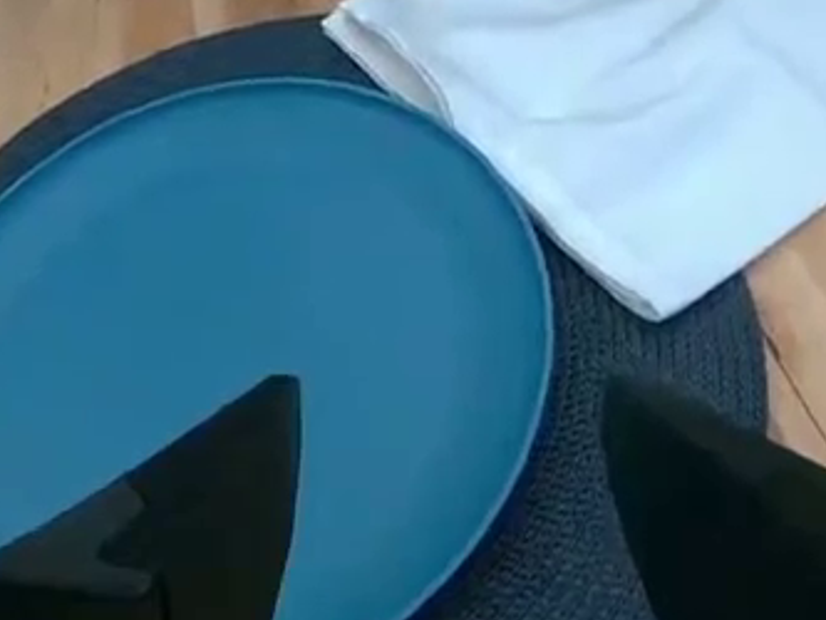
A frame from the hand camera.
How far to the side of the end effector does the blue plate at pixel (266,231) lie? 5.8 cm left
How far is it, along the gripper's heading, from the fingertips to the blue plate? 23.7 cm
